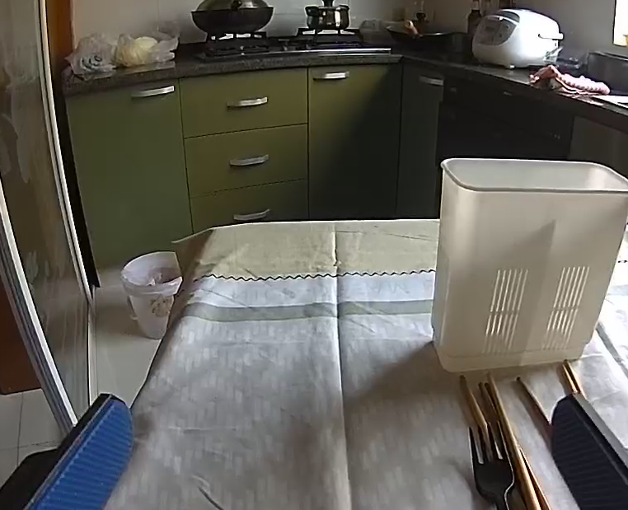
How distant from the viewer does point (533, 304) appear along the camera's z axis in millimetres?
356

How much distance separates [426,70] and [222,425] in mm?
1670

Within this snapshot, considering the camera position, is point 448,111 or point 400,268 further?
point 448,111

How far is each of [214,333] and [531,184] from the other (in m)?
0.296

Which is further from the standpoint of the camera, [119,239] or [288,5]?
[288,5]

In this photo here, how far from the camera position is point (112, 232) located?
1794 mm

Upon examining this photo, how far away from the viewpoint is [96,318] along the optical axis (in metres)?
1.687

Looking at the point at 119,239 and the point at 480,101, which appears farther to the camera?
the point at 119,239

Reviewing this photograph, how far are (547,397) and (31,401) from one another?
4.754 ft

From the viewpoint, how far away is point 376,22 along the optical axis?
2.266 meters

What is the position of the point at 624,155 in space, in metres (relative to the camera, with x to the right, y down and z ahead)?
(0.736, -0.241, 1.032)

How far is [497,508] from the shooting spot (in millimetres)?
267

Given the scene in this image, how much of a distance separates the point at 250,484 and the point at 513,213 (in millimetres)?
246

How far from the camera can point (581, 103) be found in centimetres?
112.4

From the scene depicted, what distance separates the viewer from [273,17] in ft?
7.008

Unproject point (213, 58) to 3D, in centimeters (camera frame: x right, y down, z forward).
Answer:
(-37.4, -72.3, 175.0)

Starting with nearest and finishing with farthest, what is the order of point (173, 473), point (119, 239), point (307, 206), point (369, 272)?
point (173, 473) → point (369, 272) → point (119, 239) → point (307, 206)

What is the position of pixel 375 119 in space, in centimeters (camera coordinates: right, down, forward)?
(23.9, -53.8, 195.1)

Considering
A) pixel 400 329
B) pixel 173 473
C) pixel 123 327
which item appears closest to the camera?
pixel 173 473

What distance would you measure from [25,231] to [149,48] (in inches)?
43.46

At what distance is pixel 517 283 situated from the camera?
0.345m

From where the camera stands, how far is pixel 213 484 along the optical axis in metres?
0.297

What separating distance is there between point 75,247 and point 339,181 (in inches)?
41.39
